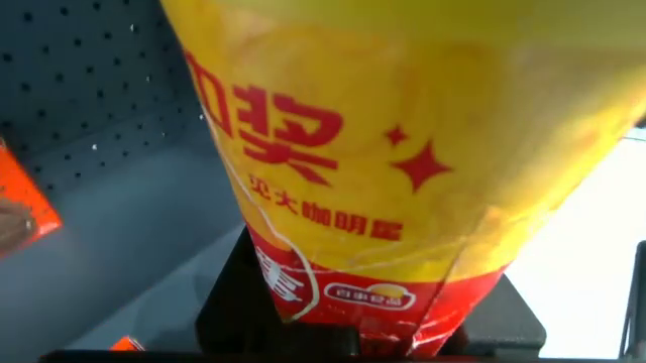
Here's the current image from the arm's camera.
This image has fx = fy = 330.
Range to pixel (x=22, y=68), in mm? 264 mm
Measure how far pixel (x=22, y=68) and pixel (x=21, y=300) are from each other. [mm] 183 mm
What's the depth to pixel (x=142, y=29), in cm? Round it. 32 cm
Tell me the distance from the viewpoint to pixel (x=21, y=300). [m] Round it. 0.27 m
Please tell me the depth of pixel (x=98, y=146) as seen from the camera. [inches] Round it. 14 in
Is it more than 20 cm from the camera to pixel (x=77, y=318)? yes
